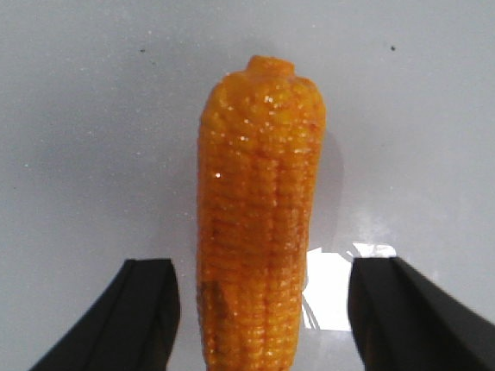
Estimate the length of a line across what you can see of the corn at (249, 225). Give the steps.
Actual size ≈ 3.9 cm
Opposite edges: (198, 219), (309, 233)
Size in the image = sqrt((309 - 198)^2 + (233 - 219)^2) = 112 px
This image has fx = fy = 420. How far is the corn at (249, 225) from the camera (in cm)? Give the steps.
Distance from the camera = focal length * actual size / size in the image = 420 * 3.9 / 112 = 14.6 cm
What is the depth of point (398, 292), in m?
0.097
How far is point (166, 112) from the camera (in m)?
0.182
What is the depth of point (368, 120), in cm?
18.0
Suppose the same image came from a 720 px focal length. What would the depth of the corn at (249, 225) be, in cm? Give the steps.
Distance from the camera = focal length * actual size / size in the image = 720 * 3.9 / 112 = 25.1 cm
